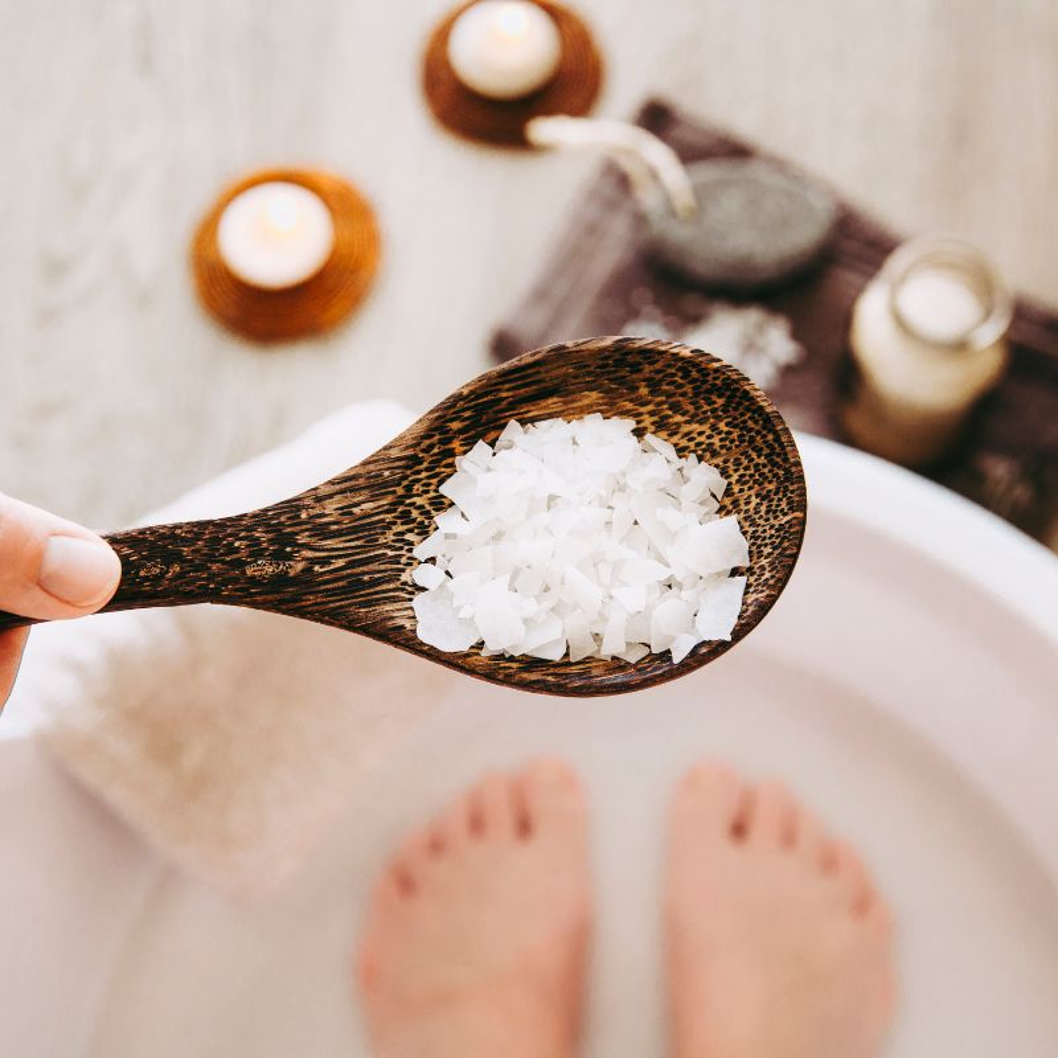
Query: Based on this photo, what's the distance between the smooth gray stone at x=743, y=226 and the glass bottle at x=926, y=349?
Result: 0.083 meters
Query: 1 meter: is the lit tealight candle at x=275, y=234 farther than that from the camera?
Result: no
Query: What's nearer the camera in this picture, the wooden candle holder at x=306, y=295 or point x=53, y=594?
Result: point x=53, y=594
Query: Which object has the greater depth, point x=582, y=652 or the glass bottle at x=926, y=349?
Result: the glass bottle at x=926, y=349
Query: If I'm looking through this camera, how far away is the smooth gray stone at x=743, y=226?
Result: 0.552 meters
